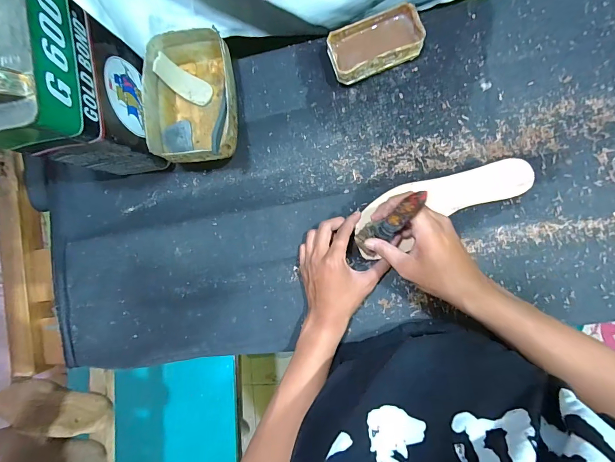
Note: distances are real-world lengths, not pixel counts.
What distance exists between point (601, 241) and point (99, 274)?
0.742m

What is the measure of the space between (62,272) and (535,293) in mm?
727

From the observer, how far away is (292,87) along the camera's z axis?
1.695ft

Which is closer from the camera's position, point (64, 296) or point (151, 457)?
point (64, 296)

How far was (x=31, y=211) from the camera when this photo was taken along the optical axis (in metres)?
0.584

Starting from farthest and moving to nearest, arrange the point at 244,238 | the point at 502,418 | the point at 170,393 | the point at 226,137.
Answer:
the point at 170,393 → the point at 244,238 → the point at 226,137 → the point at 502,418

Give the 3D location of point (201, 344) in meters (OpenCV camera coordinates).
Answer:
(-0.164, 0.176, 0.521)

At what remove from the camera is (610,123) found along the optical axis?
1.522ft

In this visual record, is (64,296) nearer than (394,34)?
No

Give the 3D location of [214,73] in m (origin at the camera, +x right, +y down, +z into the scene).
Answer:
(-0.145, -0.246, 0.525)

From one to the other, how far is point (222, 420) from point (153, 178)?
58.6cm

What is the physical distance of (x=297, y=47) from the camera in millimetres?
514

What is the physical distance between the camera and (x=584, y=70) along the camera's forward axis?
0.469 meters

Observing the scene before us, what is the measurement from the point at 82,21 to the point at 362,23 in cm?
34.7

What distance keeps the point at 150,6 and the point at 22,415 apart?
72.5 cm

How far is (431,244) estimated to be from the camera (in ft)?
1.190

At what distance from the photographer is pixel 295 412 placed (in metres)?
0.393

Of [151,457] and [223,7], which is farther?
[151,457]

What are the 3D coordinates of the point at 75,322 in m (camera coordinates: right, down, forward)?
(-0.384, 0.151, 0.556)

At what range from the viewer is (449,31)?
48.0 cm

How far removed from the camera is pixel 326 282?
44.1 centimetres

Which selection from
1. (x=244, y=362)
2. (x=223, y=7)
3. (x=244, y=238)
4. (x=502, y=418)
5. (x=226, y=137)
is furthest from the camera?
(x=244, y=362)

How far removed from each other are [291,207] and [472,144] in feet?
0.920
